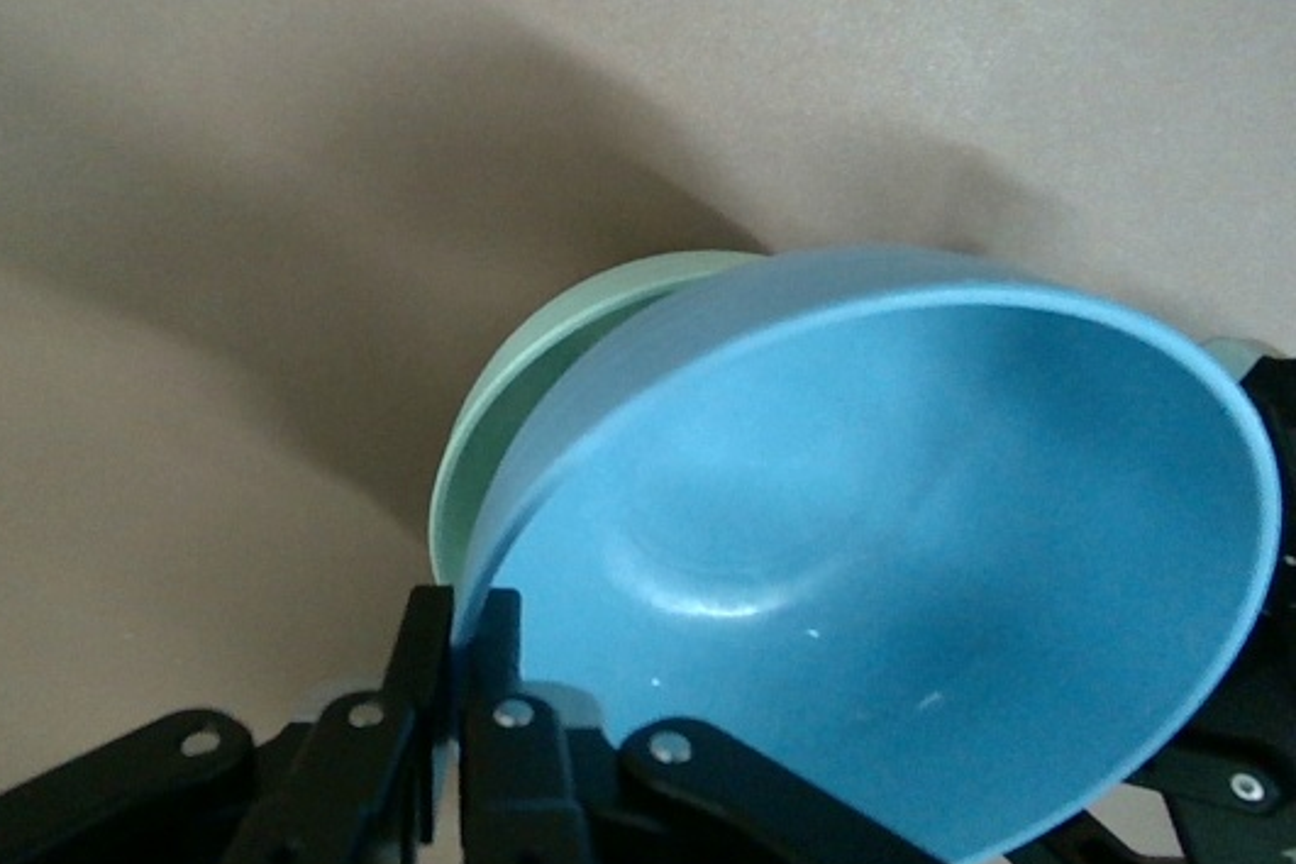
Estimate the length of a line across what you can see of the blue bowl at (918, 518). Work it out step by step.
Real size ≈ 12.7 cm
Edges: (542, 401), (1230, 656)
Size in the image = √((1230 − 542)² + (656 − 401)²) = 734 px
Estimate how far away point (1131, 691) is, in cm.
17.6
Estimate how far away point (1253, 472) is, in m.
0.149
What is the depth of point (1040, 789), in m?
0.182
